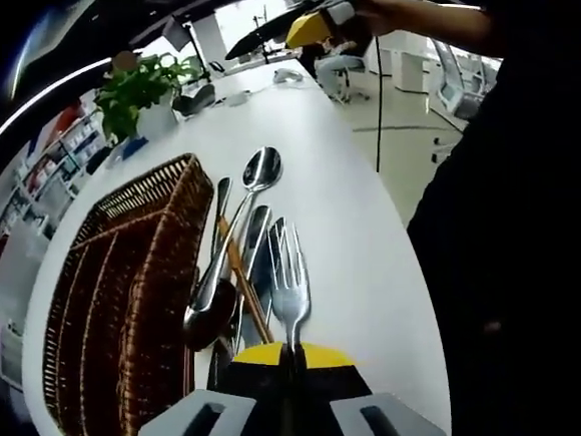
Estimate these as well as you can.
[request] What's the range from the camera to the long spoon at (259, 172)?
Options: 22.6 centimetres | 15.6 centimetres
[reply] 22.6 centimetres
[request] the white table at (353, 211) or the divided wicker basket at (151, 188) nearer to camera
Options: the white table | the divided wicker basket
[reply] the white table
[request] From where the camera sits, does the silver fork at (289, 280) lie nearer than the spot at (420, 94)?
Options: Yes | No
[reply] Yes
